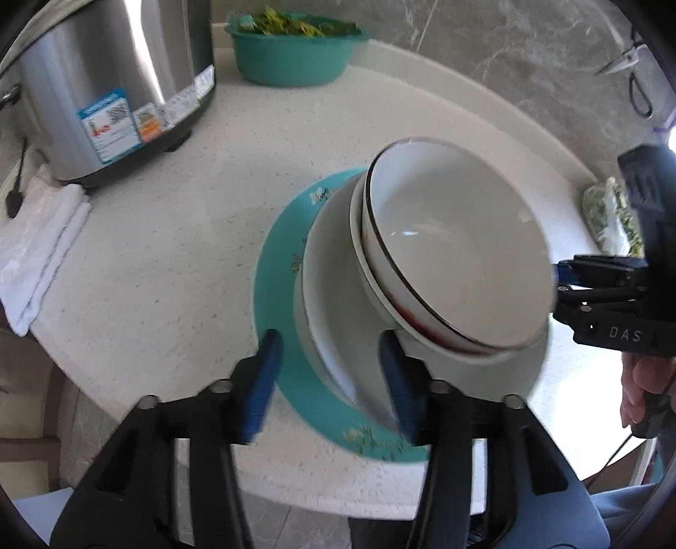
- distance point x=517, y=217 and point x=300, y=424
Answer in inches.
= 6.7
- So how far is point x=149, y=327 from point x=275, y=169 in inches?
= 6.0
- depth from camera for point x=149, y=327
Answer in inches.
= 5.4
